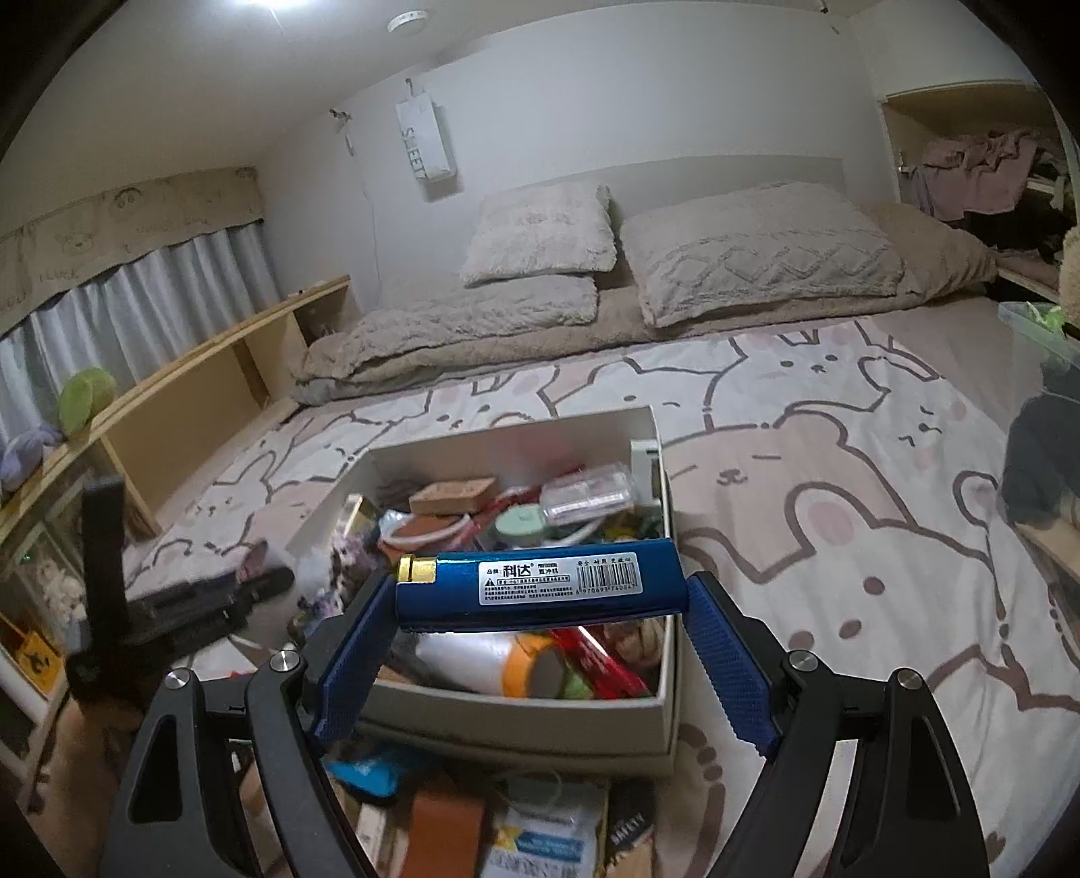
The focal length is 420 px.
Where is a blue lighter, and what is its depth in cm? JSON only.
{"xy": [519, 589], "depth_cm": 10.7}
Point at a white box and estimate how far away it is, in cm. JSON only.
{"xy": [628, 736], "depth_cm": 15.8}
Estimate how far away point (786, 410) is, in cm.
47.2
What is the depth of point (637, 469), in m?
0.320
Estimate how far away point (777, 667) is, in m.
0.065
